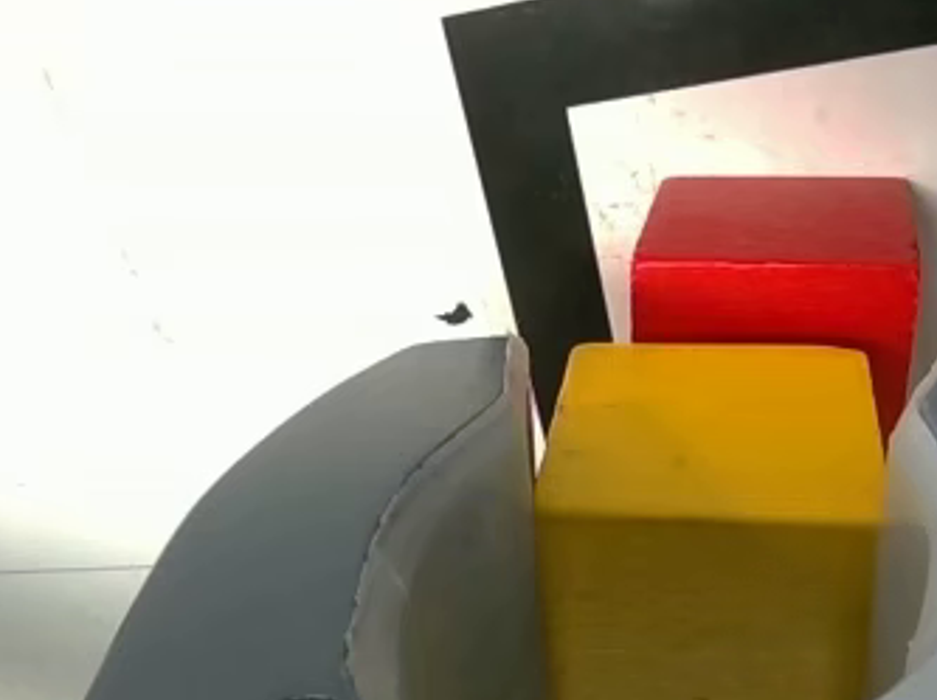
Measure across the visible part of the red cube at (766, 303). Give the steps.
True span ~ 3.7 cm
Opposite edges: (631, 303), (918, 303)
Span in pixels = 918 - 631 = 287 px
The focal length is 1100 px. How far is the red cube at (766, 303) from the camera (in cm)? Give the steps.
Depth = focal length * true span / span in pixels = 1100 * 3.7 / 287 = 14.2 cm
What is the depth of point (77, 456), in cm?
25.6
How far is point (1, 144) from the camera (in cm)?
21.6
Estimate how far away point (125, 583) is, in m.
0.275
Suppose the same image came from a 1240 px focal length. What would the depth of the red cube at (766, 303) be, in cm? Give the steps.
Depth = focal length * true span / span in pixels = 1240 * 3.7 / 287 = 16.0 cm
